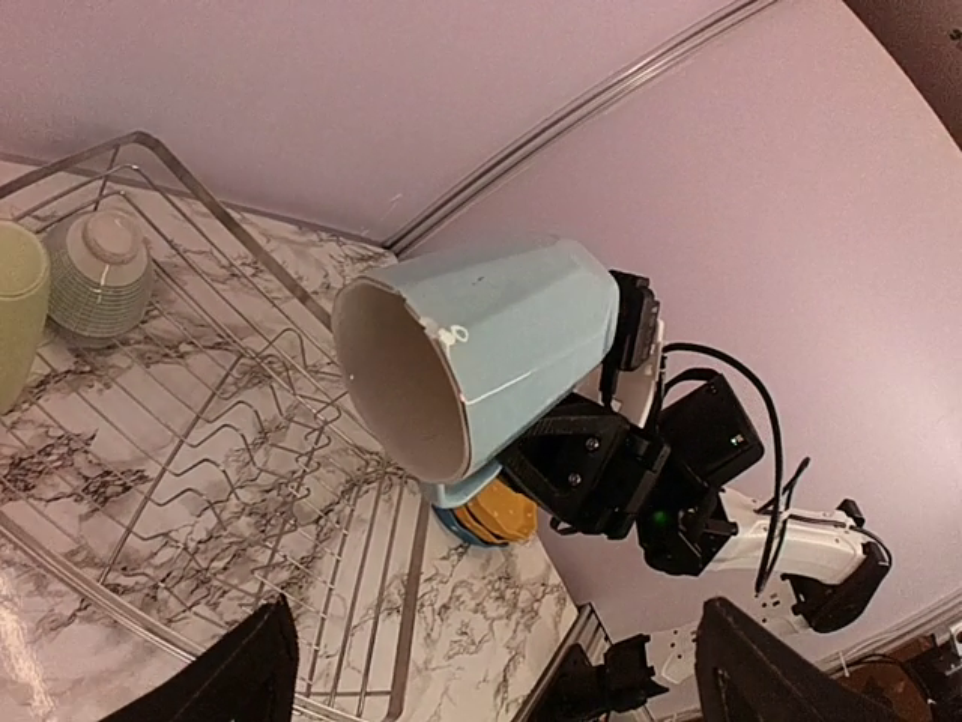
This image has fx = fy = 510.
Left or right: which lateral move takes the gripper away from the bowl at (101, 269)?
right
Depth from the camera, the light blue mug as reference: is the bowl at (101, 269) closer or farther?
farther
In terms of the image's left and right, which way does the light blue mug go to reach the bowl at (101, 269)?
left
